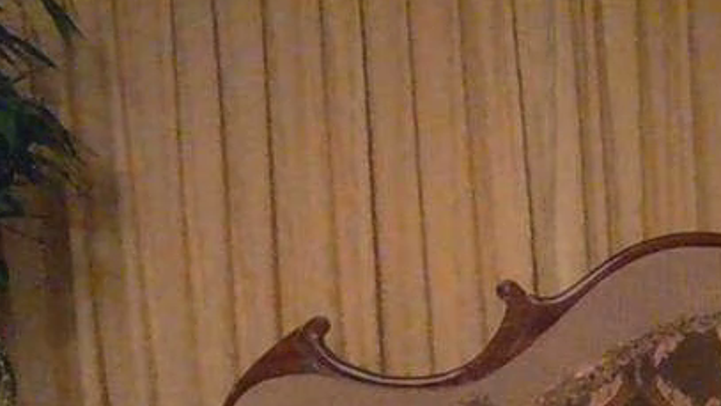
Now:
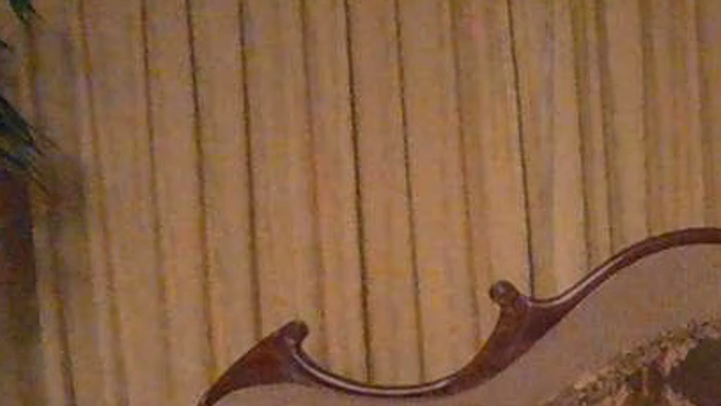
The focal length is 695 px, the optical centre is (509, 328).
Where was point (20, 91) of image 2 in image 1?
[62, 105]
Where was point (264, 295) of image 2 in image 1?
[286, 293]
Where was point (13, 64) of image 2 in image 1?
[57, 80]
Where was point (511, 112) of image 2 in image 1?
[516, 123]
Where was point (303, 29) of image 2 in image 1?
[322, 45]
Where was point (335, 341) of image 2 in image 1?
[352, 335]
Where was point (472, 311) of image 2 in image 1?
[479, 307]
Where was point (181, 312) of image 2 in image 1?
[208, 309]
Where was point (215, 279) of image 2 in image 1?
[239, 278]
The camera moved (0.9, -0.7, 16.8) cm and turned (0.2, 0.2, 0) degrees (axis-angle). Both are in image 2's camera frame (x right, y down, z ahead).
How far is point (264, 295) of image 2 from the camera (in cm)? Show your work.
Same point in image 1: (286, 293)
Lens distortion: small
With the camera's turn undone = (286, 293) rotated by (-0.2, -0.2, 0) degrees = (283, 295)
Disparity in x = 283 - 264 = 19 px
Pixels from centre = 283 - 509 = -226 px
Depth = (focal length * move right - pixels from centre * move ahead) / disparity = (695 * 0.9 - (-226) * 16.8) / 19 = (625.5 - (-3796.8)) / 19 = 4422.3 / 19 = 232.8 cm
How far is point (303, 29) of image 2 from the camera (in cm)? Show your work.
Same point in image 1: (322, 45)
Lens distortion: small
With the camera's turn undone = (322, 45) rotated by (-0.2, -0.2, 0) degrees = (320, 48)
Disparity in y = 48 - 29 = 19 px
Pixels from centre = 48 - 328 = -280 px
Depth = (focal length * move down - pixels from centre * move ahead) / disparity = (695 * (-0.7) - (-280) * 16.8) / 19 = (-486.5 - (-4704)) / 19 = 4217.5 / 19 = 222.0 cm
